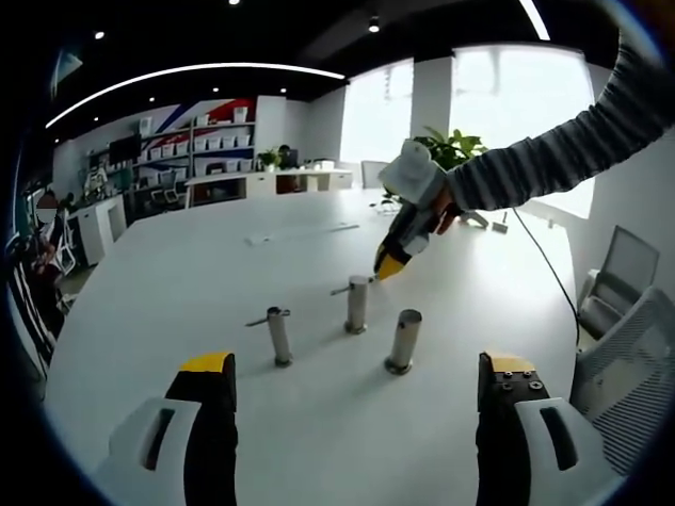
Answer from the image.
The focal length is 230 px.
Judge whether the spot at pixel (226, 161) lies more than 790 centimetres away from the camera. no
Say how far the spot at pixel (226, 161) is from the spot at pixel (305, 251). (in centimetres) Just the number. 505
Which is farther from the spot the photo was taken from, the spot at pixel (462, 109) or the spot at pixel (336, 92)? spot at pixel (336, 92)
